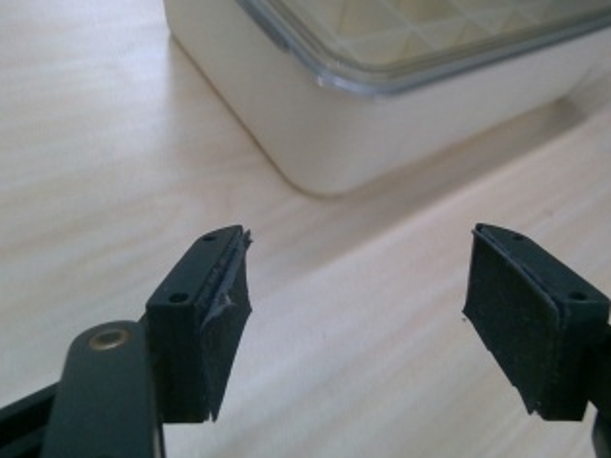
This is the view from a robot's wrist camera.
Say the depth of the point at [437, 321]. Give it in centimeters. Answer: around 20.1 centimeters
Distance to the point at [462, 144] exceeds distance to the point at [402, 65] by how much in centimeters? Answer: around 10.5 centimeters
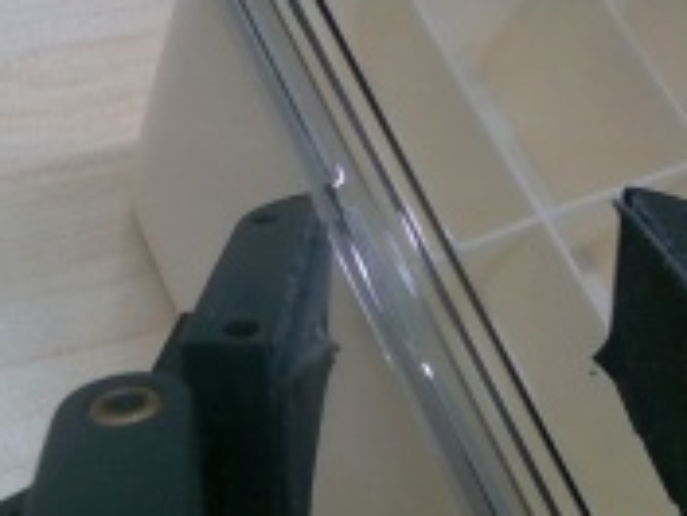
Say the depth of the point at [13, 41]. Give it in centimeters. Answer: around 18.5 centimeters
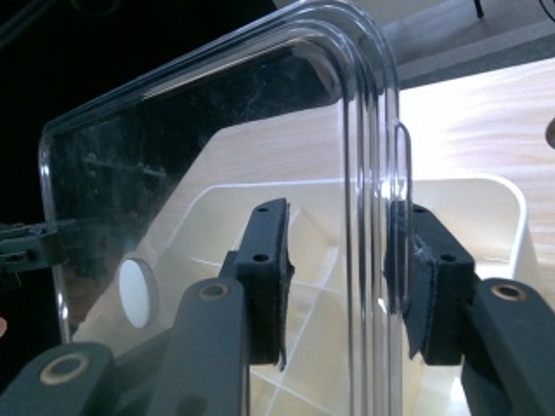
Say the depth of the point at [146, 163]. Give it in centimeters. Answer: around 22.6 centimeters
